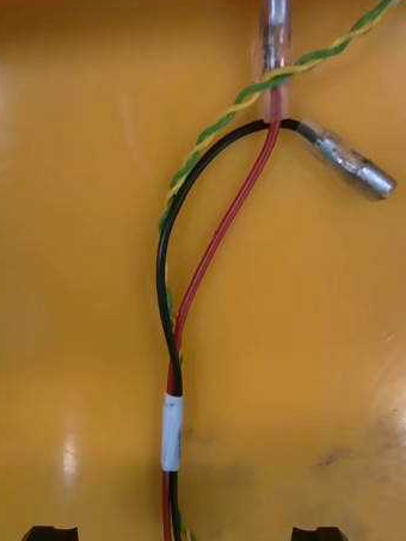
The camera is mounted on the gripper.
### Compute the depth of the surface at (397, 484) in camera coordinates. [m]
Roughly 0.122 meters

### The surface at (263, 357) — depth? [m]
Roughly 0.110 meters

### What distance is the surface at (389, 373) from the camera at? [m]
Roughly 0.112 meters

### How far back from the lens is the surface at (66, 196)? [m]
Roughly 0.097 meters

### Would you say the surface at (173, 334) sits under 0.06 meters away from the camera?
Nope

